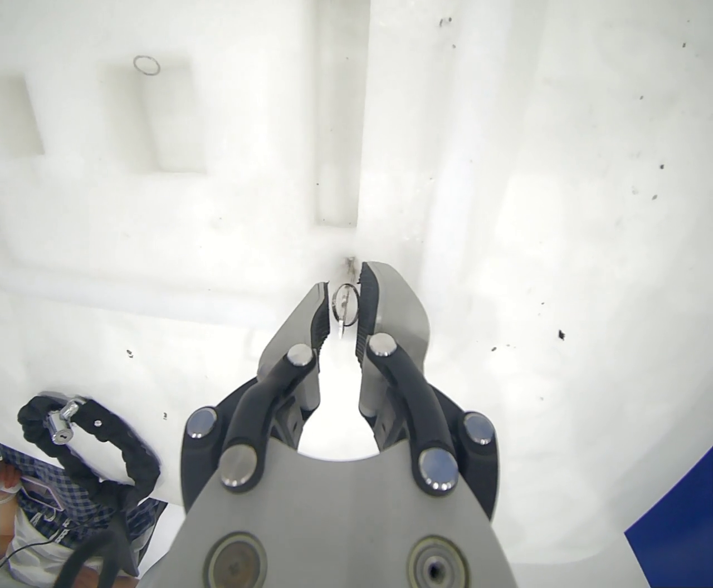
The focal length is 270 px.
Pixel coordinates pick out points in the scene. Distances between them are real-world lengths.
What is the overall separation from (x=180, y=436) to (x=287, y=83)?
0.348 meters

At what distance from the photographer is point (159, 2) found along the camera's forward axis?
0.101m

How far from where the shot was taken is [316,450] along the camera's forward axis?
262 millimetres

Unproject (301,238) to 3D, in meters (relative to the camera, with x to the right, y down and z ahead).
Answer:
(-0.026, -0.024, 0.145)

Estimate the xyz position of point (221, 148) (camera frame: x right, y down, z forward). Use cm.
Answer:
(-6.2, -6.5, 12.8)

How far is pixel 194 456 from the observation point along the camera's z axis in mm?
62

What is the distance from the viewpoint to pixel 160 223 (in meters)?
0.154

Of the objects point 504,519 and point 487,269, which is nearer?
point 487,269

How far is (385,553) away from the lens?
4.6 cm

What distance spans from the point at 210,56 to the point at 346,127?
0.067 m

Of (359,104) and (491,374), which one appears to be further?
(491,374)

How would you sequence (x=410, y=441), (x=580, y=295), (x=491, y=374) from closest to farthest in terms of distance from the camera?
(x=410, y=441), (x=580, y=295), (x=491, y=374)

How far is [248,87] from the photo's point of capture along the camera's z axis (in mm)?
114

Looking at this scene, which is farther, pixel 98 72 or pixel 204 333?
pixel 204 333

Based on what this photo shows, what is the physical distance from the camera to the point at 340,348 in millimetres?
204

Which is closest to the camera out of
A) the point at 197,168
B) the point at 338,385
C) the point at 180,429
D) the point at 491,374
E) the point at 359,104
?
the point at 359,104

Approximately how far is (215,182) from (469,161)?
124 millimetres

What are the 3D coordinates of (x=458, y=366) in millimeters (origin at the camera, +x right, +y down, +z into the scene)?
(84, 64, 198)

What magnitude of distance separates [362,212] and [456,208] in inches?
1.77

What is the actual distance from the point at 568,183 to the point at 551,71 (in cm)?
5.7

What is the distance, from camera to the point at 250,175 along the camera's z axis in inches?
5.21

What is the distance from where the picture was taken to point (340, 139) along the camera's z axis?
118 millimetres

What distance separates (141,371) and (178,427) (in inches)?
3.14
